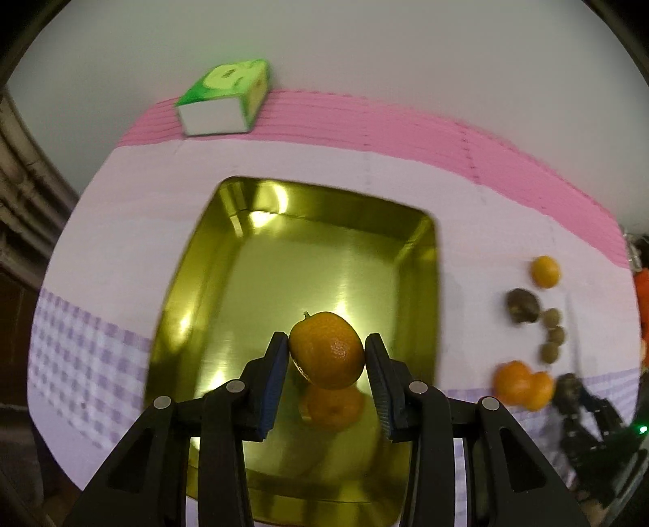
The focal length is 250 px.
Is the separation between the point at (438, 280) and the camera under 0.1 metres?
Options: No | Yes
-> No
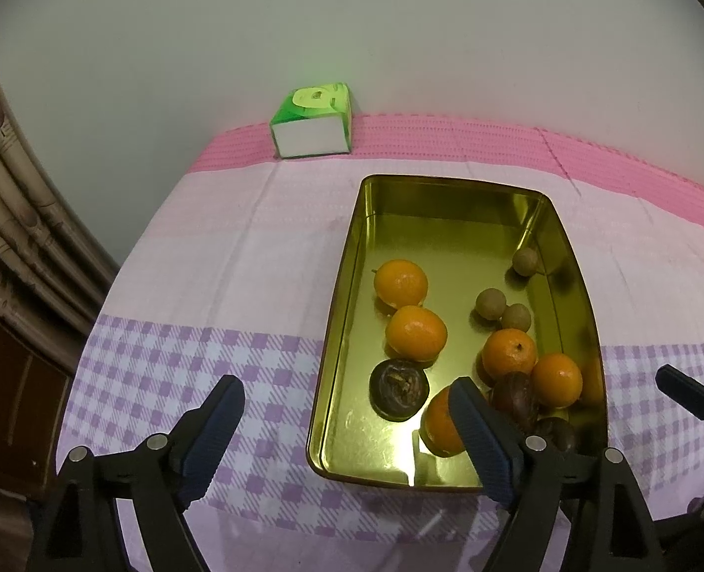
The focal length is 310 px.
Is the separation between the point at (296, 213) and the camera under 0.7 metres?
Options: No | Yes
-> Yes
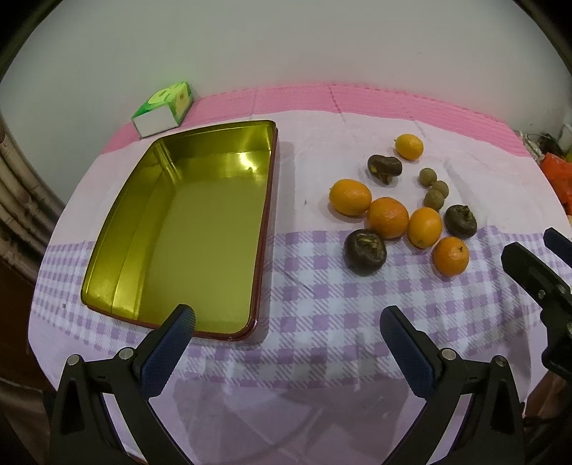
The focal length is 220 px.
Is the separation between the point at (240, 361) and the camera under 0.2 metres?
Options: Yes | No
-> Yes
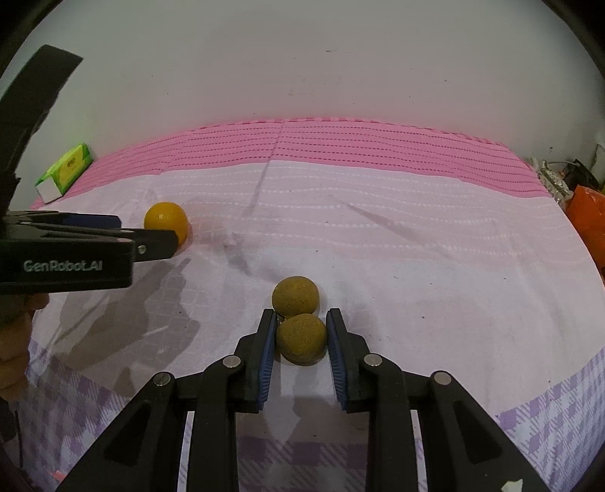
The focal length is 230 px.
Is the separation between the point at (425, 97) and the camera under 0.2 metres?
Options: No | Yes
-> No
